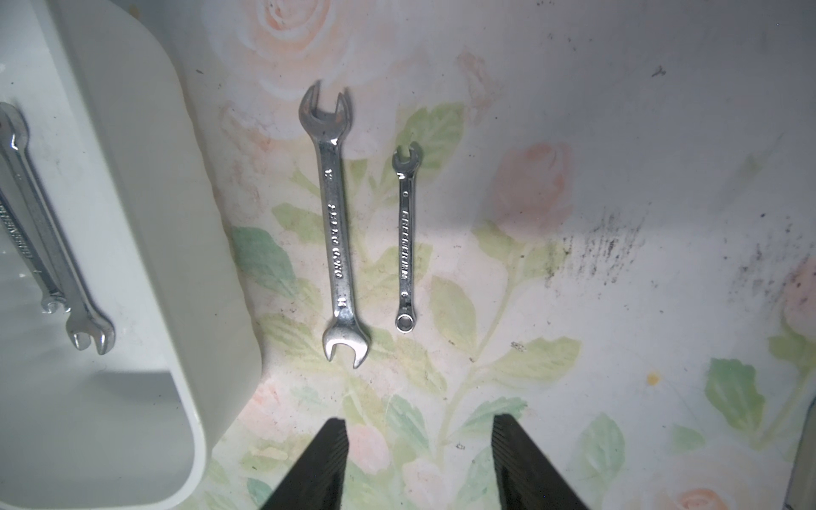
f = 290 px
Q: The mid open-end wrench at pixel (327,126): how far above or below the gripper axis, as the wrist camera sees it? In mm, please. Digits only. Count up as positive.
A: 80
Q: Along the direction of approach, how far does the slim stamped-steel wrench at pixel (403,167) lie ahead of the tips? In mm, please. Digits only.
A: 98
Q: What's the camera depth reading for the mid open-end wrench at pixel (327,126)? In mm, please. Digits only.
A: 153
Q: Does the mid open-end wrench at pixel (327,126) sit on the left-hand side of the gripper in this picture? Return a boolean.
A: True
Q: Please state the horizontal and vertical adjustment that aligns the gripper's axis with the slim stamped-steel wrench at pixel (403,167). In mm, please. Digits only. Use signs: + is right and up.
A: (-5, 61)
